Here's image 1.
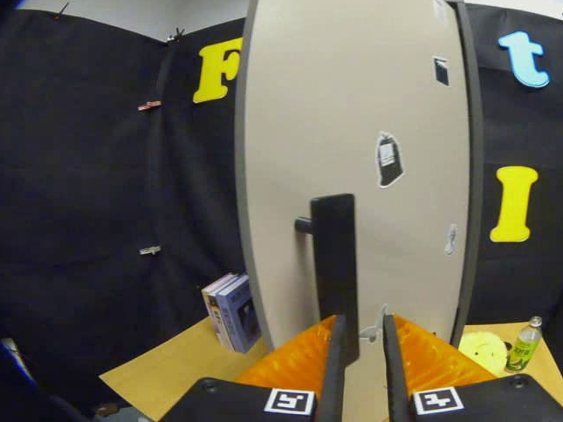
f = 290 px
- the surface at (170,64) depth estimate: 106.4 centimetres
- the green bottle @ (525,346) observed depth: 40.0 centimetres
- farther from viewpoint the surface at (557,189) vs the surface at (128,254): the surface at (128,254)
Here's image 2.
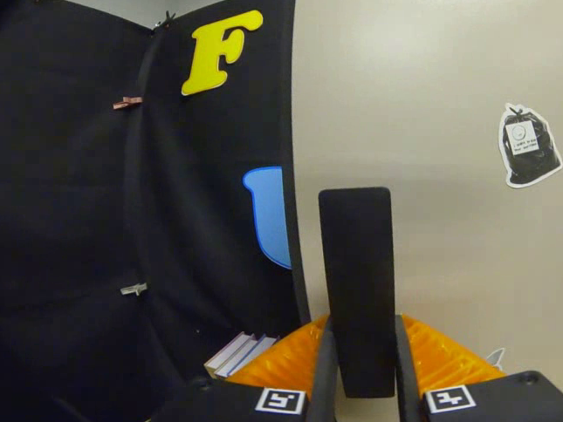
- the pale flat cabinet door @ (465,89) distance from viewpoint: 11.5 centimetres
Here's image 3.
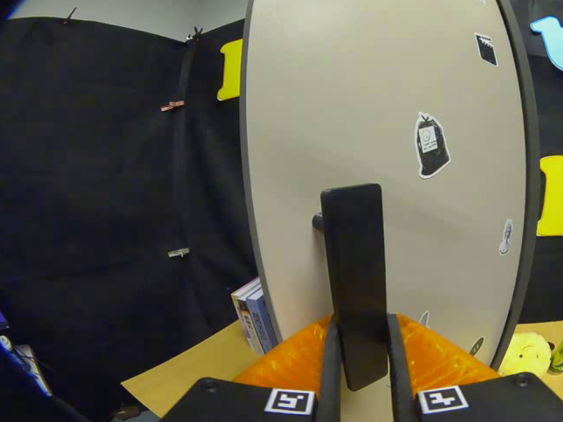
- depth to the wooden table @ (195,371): 63.4 centimetres
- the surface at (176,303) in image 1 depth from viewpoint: 118.4 centimetres
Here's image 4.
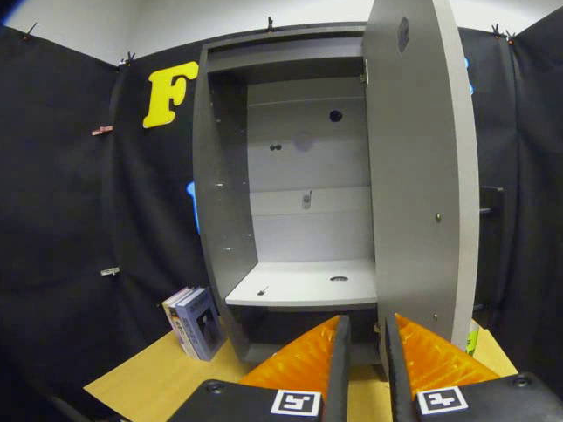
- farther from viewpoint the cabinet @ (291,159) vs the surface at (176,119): the surface at (176,119)
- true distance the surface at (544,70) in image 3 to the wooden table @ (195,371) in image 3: 144.2 centimetres
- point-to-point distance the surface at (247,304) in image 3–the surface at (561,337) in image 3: 88.5 centimetres
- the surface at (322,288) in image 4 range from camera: 59.7 centimetres
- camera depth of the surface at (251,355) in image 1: 70.8 centimetres
